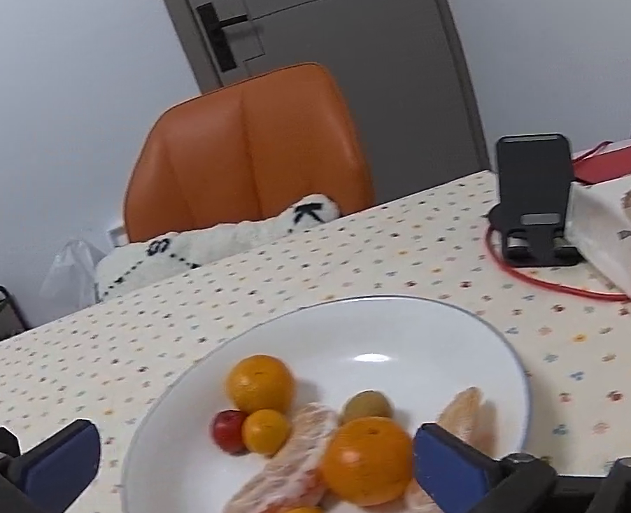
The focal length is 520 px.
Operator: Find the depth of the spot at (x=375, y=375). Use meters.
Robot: 0.298 m
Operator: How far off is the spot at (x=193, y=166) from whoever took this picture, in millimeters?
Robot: 893 mm
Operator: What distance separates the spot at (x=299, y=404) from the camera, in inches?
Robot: 11.8 in
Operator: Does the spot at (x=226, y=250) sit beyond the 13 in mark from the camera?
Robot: yes
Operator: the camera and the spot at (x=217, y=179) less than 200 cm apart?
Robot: yes
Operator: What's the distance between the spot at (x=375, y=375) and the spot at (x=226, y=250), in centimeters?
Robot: 53.4 cm
